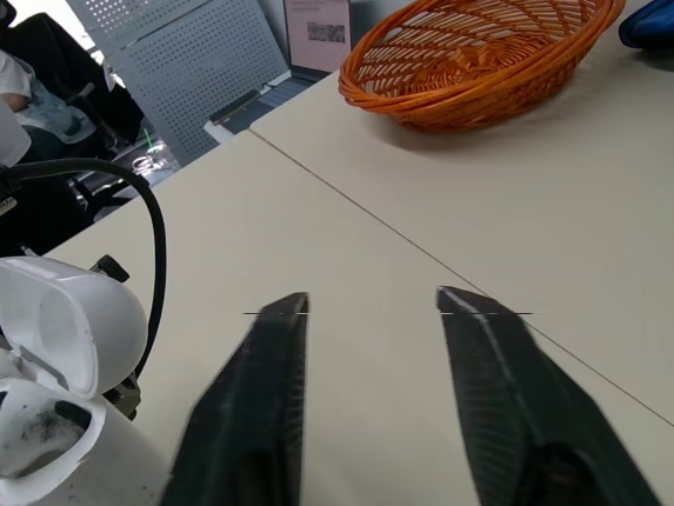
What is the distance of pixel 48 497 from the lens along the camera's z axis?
0.238 feet

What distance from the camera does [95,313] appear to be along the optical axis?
3.01 inches

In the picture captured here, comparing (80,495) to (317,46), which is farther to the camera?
(317,46)

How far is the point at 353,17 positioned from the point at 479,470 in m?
1.049

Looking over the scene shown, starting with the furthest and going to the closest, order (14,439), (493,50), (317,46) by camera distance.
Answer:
1. (317,46)
2. (493,50)
3. (14,439)

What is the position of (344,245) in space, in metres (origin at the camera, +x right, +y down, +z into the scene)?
(0.006, -0.006, 0.402)

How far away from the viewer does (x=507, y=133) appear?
42.7cm

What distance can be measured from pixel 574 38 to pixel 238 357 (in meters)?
0.401

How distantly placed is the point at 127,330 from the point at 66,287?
0.042 feet

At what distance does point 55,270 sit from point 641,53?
1.727 feet

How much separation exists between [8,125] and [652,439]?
3.929 feet

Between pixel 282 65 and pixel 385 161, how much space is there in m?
1.138

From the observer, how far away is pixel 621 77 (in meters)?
0.424

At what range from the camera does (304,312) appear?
3.63 inches

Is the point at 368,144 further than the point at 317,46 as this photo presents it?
No

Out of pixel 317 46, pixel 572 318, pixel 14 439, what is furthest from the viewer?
pixel 317 46

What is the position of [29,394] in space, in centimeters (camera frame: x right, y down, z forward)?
(-5.2, 2.4, 7.7)

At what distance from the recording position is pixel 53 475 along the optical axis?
2.90 inches

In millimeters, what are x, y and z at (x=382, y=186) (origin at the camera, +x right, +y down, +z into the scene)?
(44, -63, 444)

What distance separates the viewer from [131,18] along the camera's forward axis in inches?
49.01

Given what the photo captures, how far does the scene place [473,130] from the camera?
452 mm

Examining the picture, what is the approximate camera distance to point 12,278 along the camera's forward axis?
0.098 m

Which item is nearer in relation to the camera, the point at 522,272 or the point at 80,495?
the point at 80,495
